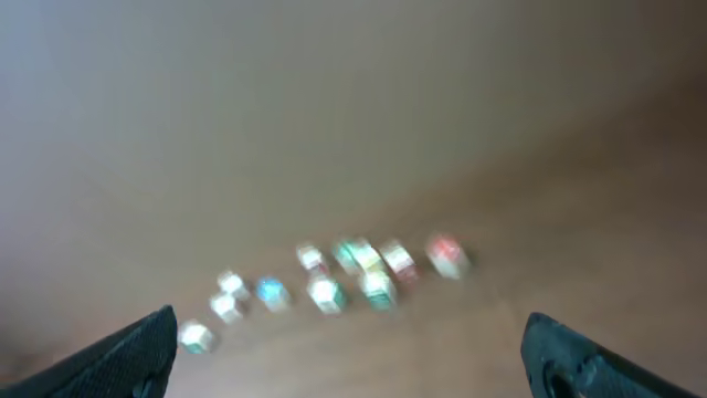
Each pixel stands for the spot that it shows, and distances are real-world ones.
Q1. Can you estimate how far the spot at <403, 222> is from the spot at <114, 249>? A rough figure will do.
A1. about 23 inches

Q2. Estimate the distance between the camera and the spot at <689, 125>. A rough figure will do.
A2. about 19 inches

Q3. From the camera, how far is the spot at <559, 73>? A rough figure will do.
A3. about 22 inches

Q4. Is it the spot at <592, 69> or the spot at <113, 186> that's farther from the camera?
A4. the spot at <113, 186>

